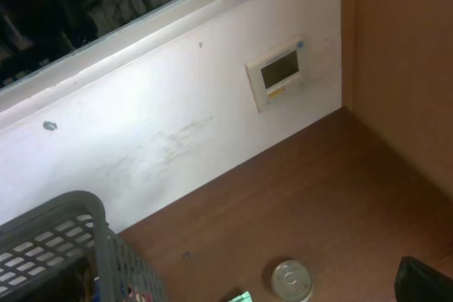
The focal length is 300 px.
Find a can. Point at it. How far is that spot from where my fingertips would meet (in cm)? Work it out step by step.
Where the fingertips would meet: pixel (245, 271), depth: about 9.5 cm
Can: pixel (292, 286), depth: about 53.0 cm
Ahead = object depth - fingertip depth = 53.0 - 9.5 = 43.5 cm
Right of the fingertips: about 8.3 cm
Down from the fingertips: about 18.7 cm
Distance = sqrt(ahead^2 + right^2 + down^2) = sqrt(43.5^2 + 8.3^2 + 18.7^2) = 48.1 cm
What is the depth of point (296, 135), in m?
0.764
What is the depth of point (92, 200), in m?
0.429
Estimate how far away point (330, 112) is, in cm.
77.1
